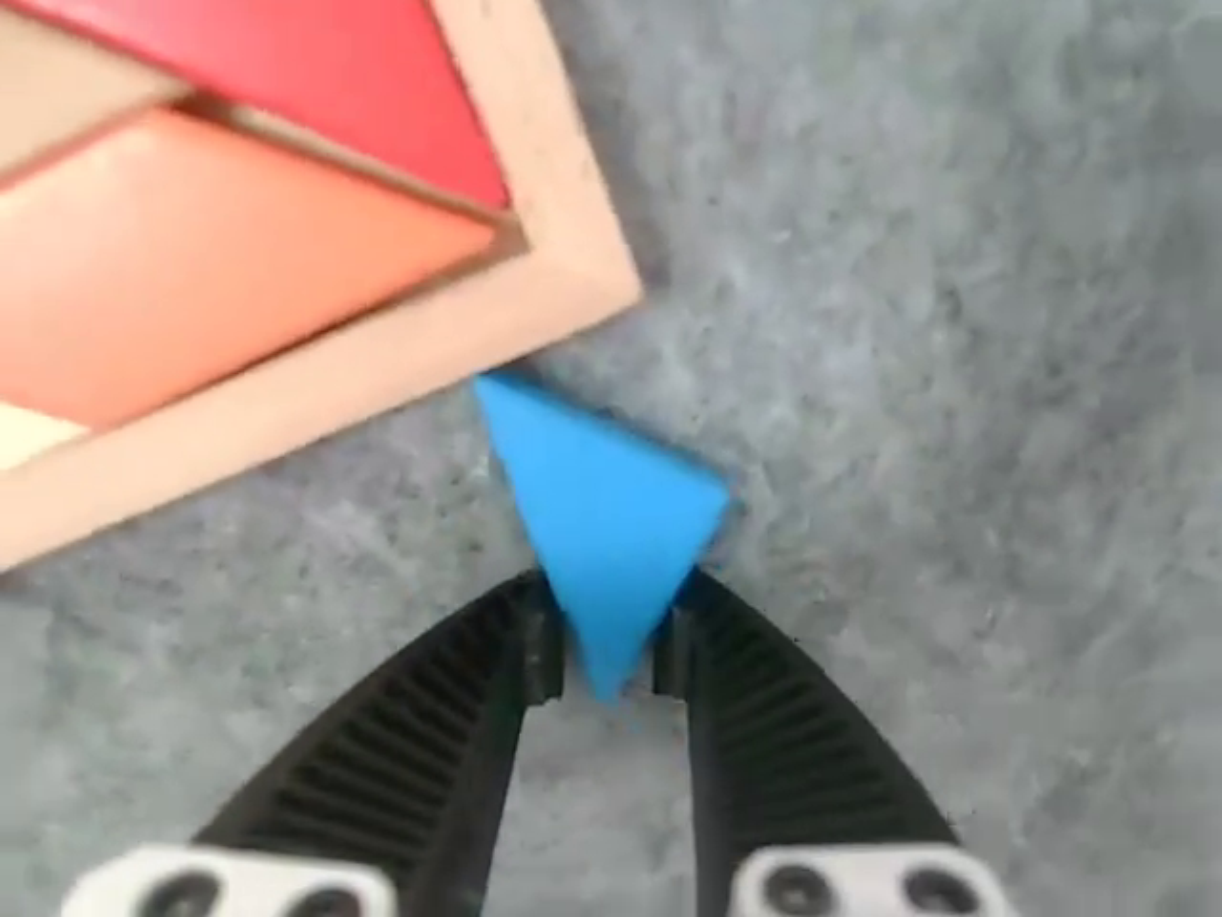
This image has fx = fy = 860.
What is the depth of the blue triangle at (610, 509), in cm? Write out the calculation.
True size ≈ 2.3 cm
Opposite edges: (533, 542), (706, 470)
Apparent size = √((706 − 533)² + (542 − 470)²) = 187 px
Depth = focal length × true size ÷ apparent size = 860 × 2.3 ÷ 187 = 10.6 cm
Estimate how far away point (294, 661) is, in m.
0.119
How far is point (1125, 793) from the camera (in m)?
0.141
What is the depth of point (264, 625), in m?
0.116
